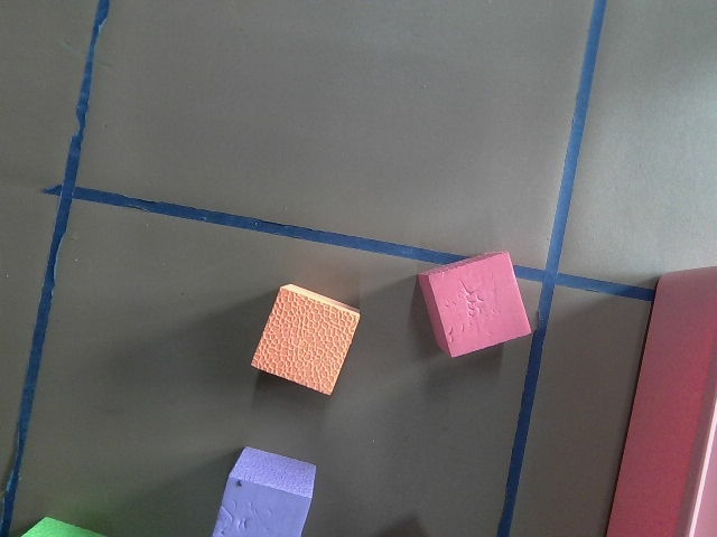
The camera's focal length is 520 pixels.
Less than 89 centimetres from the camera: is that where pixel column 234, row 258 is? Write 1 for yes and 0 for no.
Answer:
1
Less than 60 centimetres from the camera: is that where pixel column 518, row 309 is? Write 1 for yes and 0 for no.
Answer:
1
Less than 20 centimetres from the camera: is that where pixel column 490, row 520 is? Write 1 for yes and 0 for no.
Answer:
0
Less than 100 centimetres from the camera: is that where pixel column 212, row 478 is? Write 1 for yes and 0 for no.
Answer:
1
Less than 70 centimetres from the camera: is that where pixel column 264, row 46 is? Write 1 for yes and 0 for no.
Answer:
1
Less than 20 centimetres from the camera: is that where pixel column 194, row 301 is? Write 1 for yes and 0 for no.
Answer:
0
